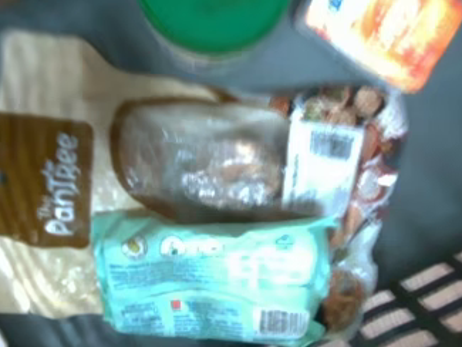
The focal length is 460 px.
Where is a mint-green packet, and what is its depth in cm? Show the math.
Location: (228, 282)
Endpoints: (98, 277), (329, 284)
Span in the image = √((329 − 98)² + (284 − 277)²) = 231 px
True span ≈ 12.2 cm
Depth = focal length × true span / span in the image = 460 × 12.2 / 231 = 24.3 cm
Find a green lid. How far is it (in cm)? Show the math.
Location: (215, 2)
Endpoints: (142, 7), (286, 7)
Span in the image = 286 − 142 = 144 px
True span ≈ 5.6 cm
Depth = focal length × true span / span in the image = 460 × 5.6 / 144 = 17.9 cm
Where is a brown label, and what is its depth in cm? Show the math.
Location: (40, 147)
Endpoints: (36, 245), (41, 117)
Span in the image = √((41 − 36)² + (245 − 117)²) = 128 px
True span ≈ 6.9 cm
Depth = focal length × true span / span in the image = 460 × 6.9 / 128 = 24.8 cm
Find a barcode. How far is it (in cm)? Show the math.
Location: (331, 145)
Endpoints: (310, 141), (350, 148)
Span in the image = √((350 − 310)² + (148 − 141)²) = 41 px
True span ≈ 2.2 cm
Depth = focal length × true span / span in the image = 460 × 2.2 / 41 = 24.7 cm
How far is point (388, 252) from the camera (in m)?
0.285
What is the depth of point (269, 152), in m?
0.249
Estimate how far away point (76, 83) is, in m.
0.243
